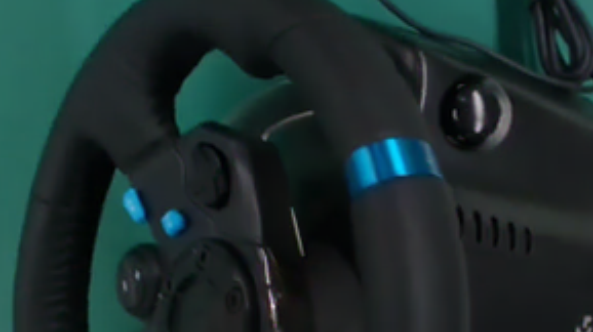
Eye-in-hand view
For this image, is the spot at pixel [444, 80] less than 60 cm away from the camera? yep
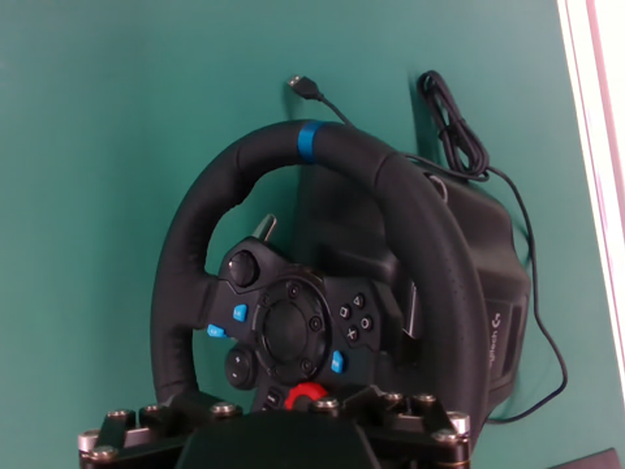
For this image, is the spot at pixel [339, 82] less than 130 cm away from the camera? yep
